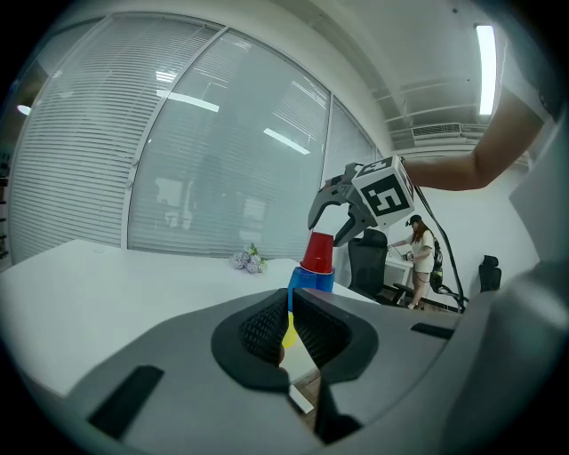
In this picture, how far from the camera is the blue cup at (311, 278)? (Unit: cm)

24.6 centimetres.

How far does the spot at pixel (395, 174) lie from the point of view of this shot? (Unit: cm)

13.4 centimetres.

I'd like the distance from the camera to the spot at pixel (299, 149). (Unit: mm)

844 millimetres.

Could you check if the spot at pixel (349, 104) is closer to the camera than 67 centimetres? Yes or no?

No.

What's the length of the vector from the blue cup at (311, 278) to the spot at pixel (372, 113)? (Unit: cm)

259.1 centimetres.

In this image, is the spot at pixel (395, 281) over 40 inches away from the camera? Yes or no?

Yes.

